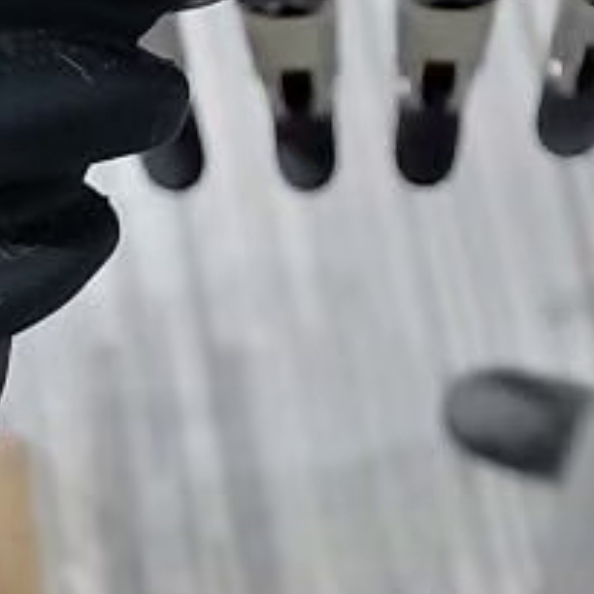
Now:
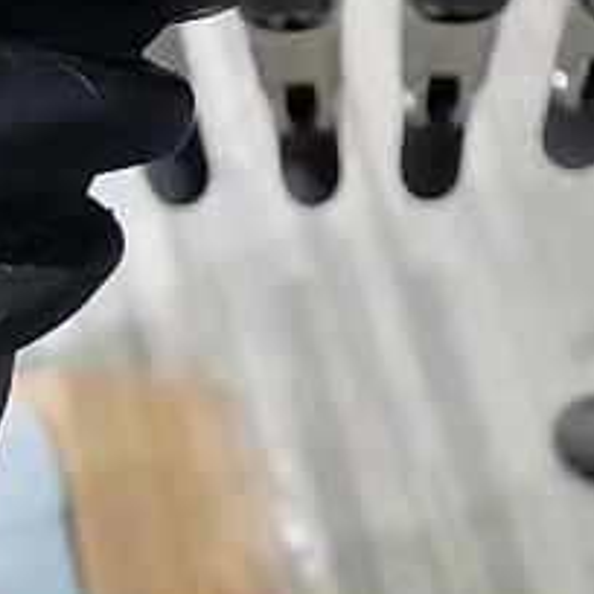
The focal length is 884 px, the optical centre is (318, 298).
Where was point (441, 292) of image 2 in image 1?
[257, 353]
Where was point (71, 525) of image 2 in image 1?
out of view
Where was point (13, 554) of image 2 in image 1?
out of view
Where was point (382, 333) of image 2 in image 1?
[200, 386]
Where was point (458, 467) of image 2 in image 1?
[258, 520]
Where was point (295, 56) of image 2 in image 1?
on the gripper
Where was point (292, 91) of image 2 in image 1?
on the gripper
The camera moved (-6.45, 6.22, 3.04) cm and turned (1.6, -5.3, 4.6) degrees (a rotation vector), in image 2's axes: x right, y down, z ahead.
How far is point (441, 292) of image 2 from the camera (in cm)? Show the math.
In image 1: (257, 353)
Lens distortion: small
Without the rotation = (257, 353) rotated by (-1.6, 5.3, -4.6) degrees = (344, 379)
Shift in x = 344 − 441 = -97 px
Pixels from centre = 344 − 318 = 26 px
Depth = (focal length × move right − pixels from centre × move ahead) / shift = (884 × (-6.45) − 26 × 3.04) / (-97) = (-5701.8 − 79.04) / (-97) = -5780.84 / (-97) = 59.6 cm
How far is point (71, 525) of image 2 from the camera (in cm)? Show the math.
In image 1: out of view, so can't triangulate
Depth ≈ 52.8 cm
